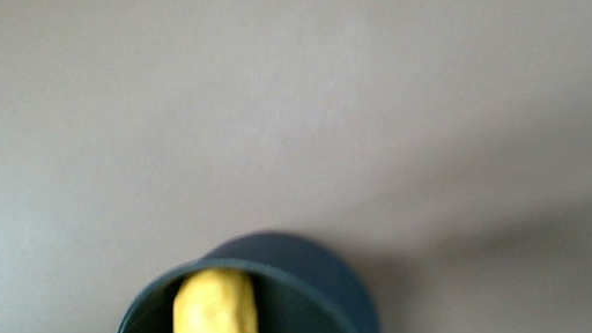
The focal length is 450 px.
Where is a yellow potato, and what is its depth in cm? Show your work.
Location: (216, 332)
Edges: (174, 327), (257, 327)
Apparent span = 257 - 174 = 83 px
True span ≈ 5.7 cm
Distance = focal length * true span / apparent span = 450 * 5.7 / 83 = 30.9 cm
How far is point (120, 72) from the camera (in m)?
0.34
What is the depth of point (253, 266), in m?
0.26
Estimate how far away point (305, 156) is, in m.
0.32
